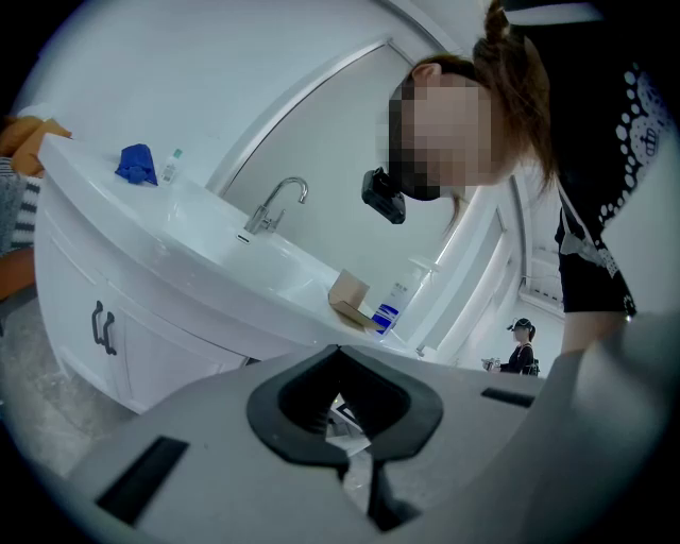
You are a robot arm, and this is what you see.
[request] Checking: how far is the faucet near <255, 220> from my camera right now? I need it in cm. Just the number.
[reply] 53.9
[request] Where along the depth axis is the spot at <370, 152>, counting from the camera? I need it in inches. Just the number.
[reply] 32.7
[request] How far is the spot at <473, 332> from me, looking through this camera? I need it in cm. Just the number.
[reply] 210.2
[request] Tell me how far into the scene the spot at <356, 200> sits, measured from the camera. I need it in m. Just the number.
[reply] 0.897
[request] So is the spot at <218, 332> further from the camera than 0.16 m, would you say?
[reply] yes
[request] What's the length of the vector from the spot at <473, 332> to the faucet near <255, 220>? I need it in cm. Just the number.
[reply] 321.3
